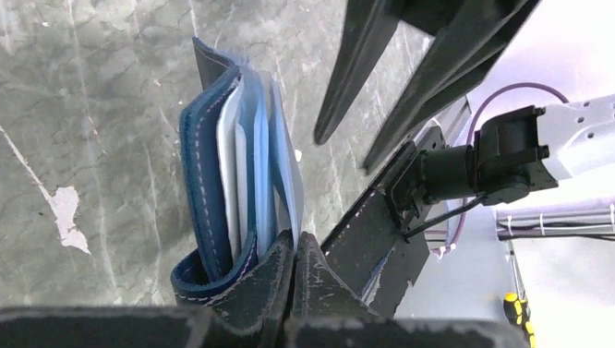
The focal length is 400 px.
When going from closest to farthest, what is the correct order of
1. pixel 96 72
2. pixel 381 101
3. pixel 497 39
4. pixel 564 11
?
pixel 497 39, pixel 96 72, pixel 381 101, pixel 564 11

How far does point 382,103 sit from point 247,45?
206 mm

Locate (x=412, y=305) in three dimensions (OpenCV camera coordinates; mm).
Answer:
(116, 145, 432)

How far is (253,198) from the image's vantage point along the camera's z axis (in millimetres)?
120

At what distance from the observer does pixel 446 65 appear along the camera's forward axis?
146 millimetres

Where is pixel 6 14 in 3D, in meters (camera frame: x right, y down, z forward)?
(-0.134, -0.071, 0.183)

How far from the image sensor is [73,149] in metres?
0.19

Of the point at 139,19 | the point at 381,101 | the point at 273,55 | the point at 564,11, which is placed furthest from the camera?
the point at 564,11

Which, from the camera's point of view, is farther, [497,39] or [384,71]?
[384,71]

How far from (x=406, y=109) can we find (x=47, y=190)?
0.533 ft

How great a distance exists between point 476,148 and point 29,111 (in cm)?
41.5

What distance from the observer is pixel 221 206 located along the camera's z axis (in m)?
0.11

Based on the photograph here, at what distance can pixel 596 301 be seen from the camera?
90.4 centimetres

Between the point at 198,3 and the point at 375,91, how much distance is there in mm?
232

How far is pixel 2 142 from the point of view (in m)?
0.17

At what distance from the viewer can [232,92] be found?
11.7 centimetres

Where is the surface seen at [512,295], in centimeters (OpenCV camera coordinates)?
(37.6, 22.4, 71.1)

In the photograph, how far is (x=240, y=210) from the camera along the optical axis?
117mm

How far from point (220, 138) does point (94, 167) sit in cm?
12.3

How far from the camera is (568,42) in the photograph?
1.942 ft

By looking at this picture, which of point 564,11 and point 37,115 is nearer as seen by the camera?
point 37,115

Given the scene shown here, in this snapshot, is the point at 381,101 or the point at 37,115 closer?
the point at 37,115

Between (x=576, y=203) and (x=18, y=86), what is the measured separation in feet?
2.62
